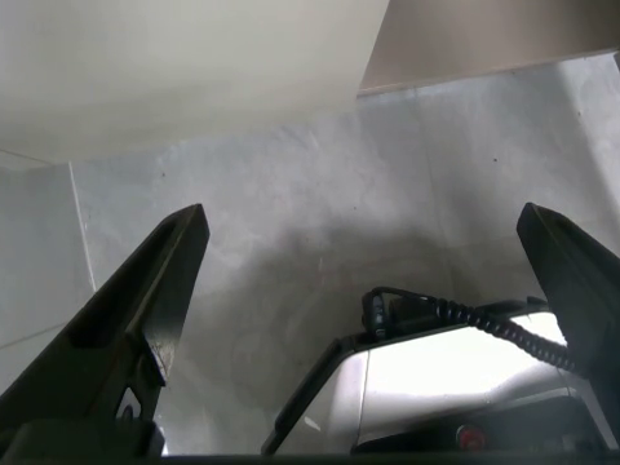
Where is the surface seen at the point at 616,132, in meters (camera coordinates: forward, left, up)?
(0.681, -0.521, 0.171)

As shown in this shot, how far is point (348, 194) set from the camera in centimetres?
67.7

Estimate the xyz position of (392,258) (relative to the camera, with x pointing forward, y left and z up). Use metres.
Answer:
(0.681, -0.134, -0.043)

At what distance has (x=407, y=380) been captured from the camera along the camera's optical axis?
17.65 inches

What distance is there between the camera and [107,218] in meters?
0.666

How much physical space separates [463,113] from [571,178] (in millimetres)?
216

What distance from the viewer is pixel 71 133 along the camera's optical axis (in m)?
0.428

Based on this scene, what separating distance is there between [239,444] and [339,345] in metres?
0.347

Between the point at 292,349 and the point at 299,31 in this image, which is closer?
the point at 299,31

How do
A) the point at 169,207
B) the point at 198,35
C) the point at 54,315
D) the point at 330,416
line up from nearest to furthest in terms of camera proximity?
the point at 198,35
the point at 330,416
the point at 54,315
the point at 169,207

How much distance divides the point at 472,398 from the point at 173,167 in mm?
531

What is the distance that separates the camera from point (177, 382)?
0.686 metres

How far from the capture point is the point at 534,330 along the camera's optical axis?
0.434m

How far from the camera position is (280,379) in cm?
69.0

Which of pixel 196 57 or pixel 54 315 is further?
pixel 54 315

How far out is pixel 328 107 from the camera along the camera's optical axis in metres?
0.525

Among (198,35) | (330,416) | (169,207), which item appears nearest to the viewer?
(198,35)

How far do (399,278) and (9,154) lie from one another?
21.18 inches

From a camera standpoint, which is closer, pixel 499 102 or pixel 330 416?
pixel 330 416

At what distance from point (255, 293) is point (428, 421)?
33.0 cm

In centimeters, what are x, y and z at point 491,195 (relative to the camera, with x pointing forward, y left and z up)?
(67.8, -30.0, 6.1)

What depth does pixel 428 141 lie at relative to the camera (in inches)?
26.58

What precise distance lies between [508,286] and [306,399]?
0.412 m
